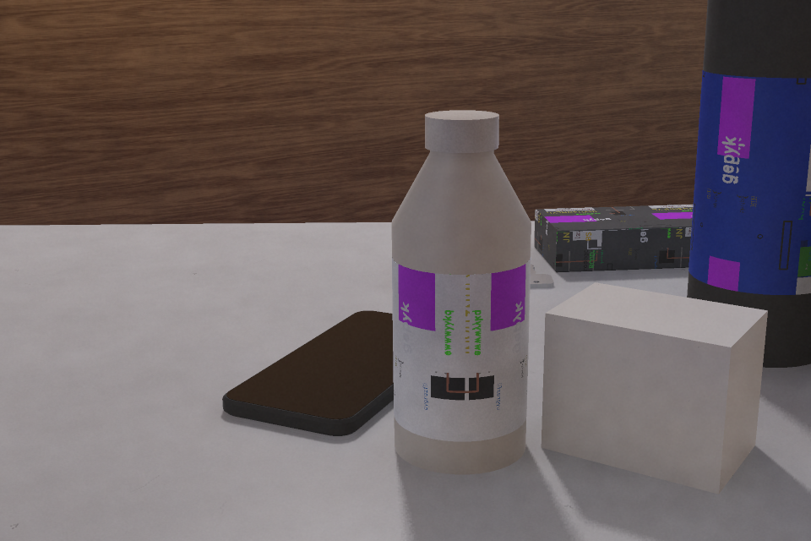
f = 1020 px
(1) Depth reading at the box at 614,237, in centimeters? Round it.
Solution: Estimated at 71 centimeters.
(2) Depth reading at the phone at 324,379, in centimeters? Round it.
Solution: Estimated at 51 centimeters.
(3) Depth reading at the spot at pixel 476,477, in centimeters? Round it.
Solution: Estimated at 42 centimeters.
(4) Depth reading at the bottle at 460,304, in centimeters? Round it.
Solution: Estimated at 41 centimeters.
